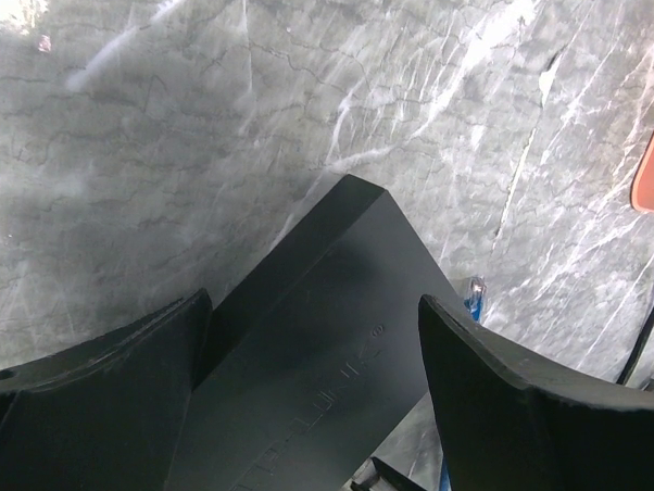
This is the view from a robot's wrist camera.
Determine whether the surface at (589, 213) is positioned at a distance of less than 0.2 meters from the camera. no
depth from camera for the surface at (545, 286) 0.263 meters
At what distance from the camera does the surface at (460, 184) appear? 0.195 meters
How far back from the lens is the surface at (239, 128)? 0.138 meters
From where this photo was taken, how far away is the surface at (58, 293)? 0.128 meters
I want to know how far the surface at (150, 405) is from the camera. 0.104 meters
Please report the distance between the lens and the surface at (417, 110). 0.169 meters
